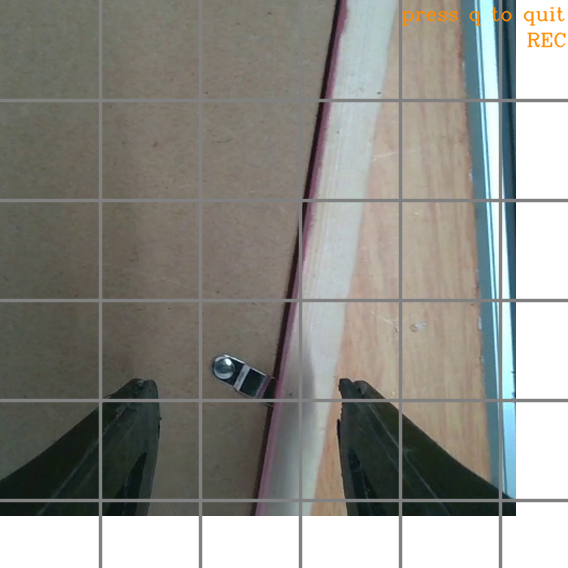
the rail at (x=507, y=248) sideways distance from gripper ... 95 mm to the right
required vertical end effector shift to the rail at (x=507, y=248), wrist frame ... 7 mm up
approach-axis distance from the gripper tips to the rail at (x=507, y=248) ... 70 mm
